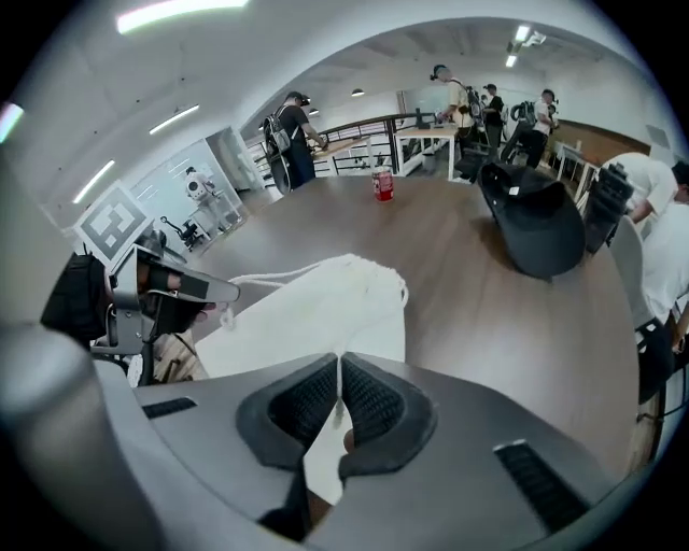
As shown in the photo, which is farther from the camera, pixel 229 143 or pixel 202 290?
pixel 229 143

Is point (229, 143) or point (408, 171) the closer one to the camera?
point (408, 171)

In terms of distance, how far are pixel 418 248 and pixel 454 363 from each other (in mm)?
199

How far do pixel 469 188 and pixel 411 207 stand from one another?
0.714 ft

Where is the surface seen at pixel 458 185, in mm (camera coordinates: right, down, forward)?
(355, -268, 403)

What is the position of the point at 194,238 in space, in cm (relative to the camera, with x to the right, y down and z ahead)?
(-383.1, -88.1, 329.0)

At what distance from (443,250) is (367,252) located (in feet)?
0.457

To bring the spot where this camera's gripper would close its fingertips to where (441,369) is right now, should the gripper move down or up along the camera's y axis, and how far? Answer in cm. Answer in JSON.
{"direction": "down", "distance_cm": 5.7}

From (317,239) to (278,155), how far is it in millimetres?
1705

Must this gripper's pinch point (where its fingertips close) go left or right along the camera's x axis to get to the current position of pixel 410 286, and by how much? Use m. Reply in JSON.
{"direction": "right", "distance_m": 0.110}

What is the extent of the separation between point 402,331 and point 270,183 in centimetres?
577.2

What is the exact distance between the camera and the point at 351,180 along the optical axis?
0.629 m

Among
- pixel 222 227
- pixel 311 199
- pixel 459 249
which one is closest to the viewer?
pixel 459 249

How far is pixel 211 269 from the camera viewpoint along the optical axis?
18.17 inches

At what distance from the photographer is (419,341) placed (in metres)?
0.180

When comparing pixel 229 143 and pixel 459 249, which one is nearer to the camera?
pixel 459 249

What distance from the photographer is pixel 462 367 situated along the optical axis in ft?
0.472

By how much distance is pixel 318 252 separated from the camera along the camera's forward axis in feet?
1.153

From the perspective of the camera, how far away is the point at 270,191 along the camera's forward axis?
4.104m

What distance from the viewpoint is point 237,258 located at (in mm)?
448

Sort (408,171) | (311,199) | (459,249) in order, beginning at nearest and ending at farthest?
(459,249) → (311,199) → (408,171)

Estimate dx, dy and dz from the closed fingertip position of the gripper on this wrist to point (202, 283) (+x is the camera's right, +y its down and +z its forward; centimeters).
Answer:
(-14.3, -4.1, 3.6)

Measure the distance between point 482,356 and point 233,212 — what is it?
488.5 centimetres

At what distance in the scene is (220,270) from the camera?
43.5cm

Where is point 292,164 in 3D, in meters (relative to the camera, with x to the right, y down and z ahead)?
(-0.534, -1.151, 1.499)

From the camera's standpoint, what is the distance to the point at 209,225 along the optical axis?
3.235 metres

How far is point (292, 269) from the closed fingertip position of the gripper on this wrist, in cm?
25.9
